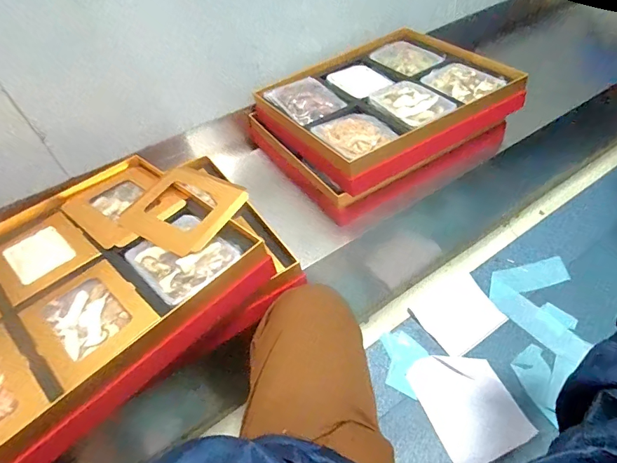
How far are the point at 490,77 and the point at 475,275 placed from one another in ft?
1.752

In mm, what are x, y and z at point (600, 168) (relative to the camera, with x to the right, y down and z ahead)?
(1030, -224, 1355)

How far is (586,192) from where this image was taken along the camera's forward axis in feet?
4.215

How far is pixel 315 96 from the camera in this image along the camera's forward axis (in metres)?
0.944

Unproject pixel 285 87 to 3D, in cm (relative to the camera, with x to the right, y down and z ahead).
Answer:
(-5.2, -34.2, 98.8)

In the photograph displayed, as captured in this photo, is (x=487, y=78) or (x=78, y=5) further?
(x=487, y=78)

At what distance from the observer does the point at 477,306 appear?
3.474ft

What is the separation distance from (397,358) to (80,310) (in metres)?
0.692

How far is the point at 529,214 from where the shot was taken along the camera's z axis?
125.6 centimetres

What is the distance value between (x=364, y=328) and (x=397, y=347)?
10.7cm

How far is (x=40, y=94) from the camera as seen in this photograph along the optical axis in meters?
0.854

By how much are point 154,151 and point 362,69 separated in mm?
548

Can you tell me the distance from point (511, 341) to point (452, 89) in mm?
637

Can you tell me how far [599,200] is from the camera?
4.081 ft

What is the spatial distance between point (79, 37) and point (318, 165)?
1.679 feet

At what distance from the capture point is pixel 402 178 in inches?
33.10

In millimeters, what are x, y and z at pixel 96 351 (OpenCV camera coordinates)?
(-266, 152, 552)

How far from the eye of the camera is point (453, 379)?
92.9 cm

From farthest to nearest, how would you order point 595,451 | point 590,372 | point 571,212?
point 571,212 > point 590,372 > point 595,451

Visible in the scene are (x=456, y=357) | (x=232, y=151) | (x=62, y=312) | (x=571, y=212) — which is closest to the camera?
(x=62, y=312)

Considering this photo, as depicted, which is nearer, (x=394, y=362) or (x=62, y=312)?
(x=62, y=312)

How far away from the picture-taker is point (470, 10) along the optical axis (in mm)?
1260

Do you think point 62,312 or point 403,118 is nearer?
point 62,312
